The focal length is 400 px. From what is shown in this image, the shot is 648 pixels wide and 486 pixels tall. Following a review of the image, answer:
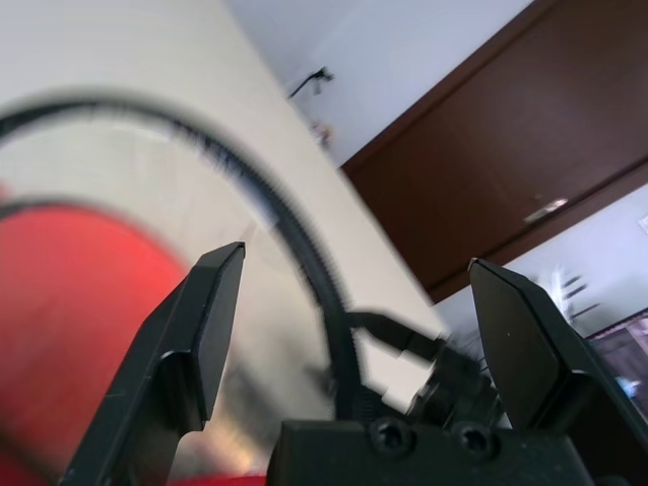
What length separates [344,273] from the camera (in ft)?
1.801

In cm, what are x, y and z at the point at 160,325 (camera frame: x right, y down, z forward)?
(-3.4, 1.7, 8.4)

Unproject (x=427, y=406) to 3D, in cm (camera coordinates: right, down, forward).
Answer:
(6.4, 10.2, 25.0)

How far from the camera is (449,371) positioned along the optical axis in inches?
10.11

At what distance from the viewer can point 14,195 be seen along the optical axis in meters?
0.261

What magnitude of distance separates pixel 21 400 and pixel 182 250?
16.7cm

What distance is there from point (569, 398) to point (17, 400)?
233 millimetres

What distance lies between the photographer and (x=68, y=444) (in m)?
0.196

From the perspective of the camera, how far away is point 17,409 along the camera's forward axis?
0.632 feet

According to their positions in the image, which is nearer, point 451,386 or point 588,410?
point 588,410

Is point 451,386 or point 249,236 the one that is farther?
point 249,236

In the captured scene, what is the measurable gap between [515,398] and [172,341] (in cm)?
7.9

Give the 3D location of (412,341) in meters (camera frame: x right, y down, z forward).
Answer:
(0.067, 0.075, 0.304)

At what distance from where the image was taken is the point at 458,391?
249 millimetres

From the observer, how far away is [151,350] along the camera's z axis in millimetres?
77

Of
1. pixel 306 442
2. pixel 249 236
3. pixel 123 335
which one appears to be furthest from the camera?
pixel 249 236

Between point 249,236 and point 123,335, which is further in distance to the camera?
point 249,236

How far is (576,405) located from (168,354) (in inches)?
3.19

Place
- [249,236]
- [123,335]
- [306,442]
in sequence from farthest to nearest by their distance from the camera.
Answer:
[249,236], [123,335], [306,442]

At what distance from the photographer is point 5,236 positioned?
238 mm

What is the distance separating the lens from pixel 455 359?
26.6 centimetres

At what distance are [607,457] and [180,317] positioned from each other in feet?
0.284
